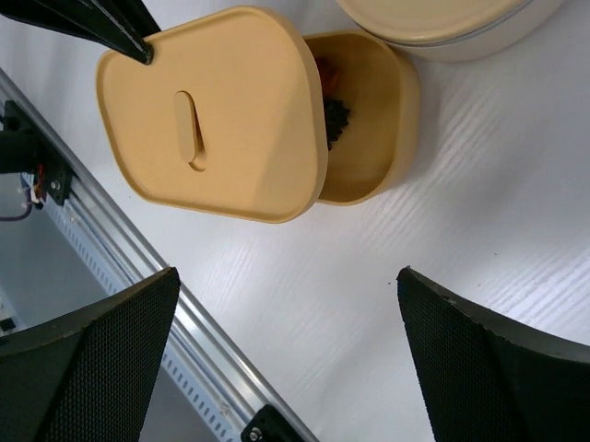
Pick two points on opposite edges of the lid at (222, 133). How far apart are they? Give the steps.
Real size: about 10.3 cm
Endpoints: (186, 24), (251, 218)
Size in pixels = sqrt((251 - 186)^2 + (218 - 24)^2) = 205 px
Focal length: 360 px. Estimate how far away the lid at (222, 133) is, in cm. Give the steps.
Depth = focal length * real size / size in pixels = 360 * 10.3 / 205 = 18.1 cm
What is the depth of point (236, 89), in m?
0.177
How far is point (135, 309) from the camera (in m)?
0.107
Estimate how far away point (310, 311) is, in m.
0.314
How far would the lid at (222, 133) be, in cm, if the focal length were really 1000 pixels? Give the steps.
Depth = focal length * real size / size in pixels = 1000 * 10.3 / 205 = 50.2 cm
